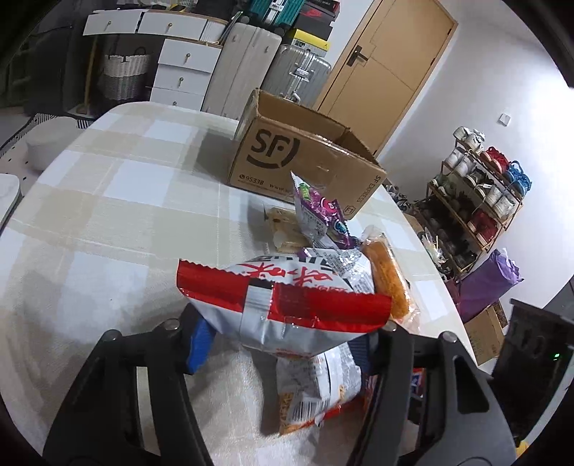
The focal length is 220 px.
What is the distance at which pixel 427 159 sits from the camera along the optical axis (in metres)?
2.272

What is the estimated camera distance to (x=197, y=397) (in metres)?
0.113

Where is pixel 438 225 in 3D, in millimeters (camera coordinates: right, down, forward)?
(1566, -7, 1777)

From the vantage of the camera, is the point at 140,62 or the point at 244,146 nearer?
the point at 244,146

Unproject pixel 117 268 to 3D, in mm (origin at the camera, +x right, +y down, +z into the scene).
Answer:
(-139, 36, 150)

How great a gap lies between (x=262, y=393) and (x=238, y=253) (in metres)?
0.138

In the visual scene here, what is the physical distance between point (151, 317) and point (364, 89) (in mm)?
2823

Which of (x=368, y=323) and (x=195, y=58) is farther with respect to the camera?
(x=195, y=58)

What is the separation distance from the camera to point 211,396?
0.387ft

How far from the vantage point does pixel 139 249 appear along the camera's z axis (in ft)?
0.570

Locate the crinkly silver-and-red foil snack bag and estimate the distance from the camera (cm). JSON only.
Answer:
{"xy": [287, 298], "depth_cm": 8.6}

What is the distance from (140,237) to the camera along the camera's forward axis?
0.597 ft

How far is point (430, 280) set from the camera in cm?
36.3

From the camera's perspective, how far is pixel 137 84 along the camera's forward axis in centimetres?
113.9

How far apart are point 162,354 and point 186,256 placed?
0.467ft

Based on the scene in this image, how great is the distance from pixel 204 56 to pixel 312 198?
4.707 ft

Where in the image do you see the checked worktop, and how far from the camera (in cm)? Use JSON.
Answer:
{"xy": [108, 215], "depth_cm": 17.6}

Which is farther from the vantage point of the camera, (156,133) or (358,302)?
(156,133)

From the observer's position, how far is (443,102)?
200.5cm
